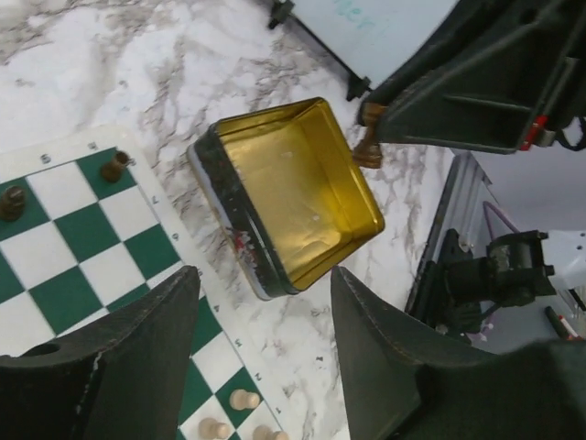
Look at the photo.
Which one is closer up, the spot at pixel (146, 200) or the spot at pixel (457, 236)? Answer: The spot at pixel (146, 200).
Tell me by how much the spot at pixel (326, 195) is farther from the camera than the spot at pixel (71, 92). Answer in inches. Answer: Approximately 6.5 in.
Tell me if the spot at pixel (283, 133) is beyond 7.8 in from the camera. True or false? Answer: True.
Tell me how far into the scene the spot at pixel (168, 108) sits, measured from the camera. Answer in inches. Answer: Approximately 14.9 in.
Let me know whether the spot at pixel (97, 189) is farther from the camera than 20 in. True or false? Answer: False.
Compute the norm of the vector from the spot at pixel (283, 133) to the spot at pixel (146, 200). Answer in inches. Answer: Approximately 7.6 in.
